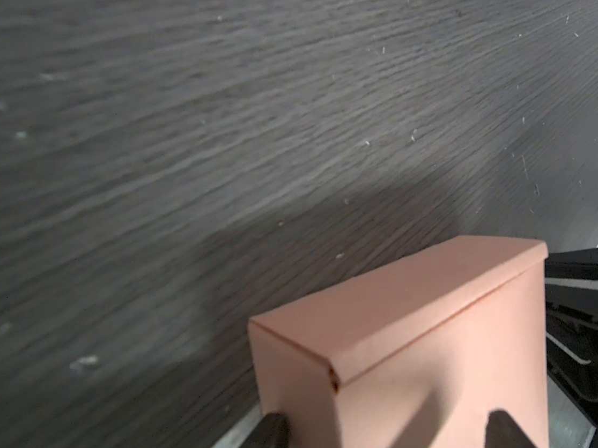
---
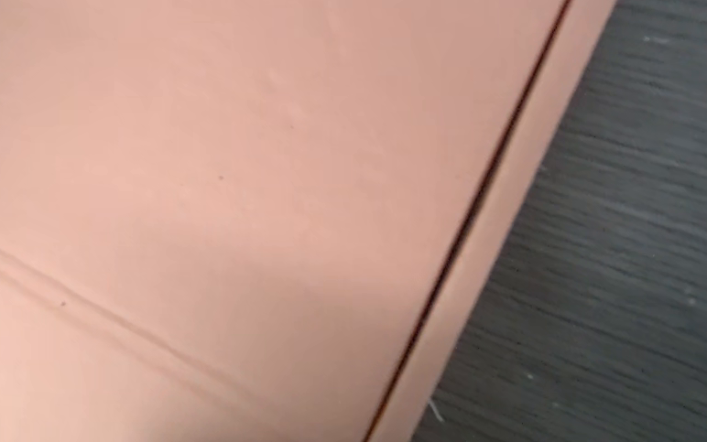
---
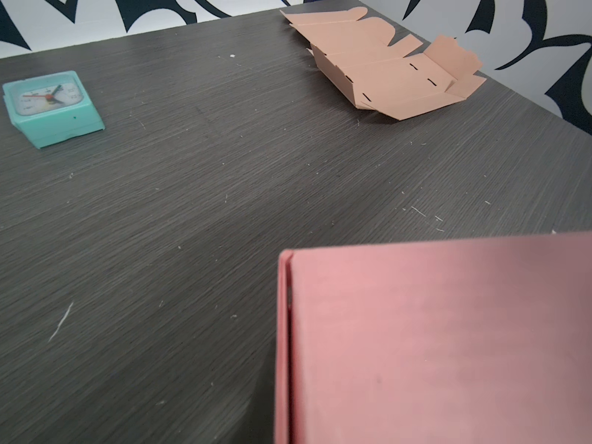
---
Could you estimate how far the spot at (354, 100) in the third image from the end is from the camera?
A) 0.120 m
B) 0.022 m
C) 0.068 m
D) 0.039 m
A
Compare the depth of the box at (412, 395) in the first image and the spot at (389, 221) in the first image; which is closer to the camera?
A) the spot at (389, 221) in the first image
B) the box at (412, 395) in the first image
B
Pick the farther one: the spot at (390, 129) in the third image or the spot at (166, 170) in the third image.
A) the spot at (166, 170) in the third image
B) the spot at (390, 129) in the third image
B
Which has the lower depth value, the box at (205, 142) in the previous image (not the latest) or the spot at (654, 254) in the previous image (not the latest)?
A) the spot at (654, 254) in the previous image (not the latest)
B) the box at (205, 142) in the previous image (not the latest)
B
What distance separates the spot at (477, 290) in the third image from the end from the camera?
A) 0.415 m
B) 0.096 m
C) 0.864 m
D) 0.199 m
B
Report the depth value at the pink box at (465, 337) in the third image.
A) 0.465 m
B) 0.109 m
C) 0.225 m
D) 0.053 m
D
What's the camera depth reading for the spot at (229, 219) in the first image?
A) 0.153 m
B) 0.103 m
B
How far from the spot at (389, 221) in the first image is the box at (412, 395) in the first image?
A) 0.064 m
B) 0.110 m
A
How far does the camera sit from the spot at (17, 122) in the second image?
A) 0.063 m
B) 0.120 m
B
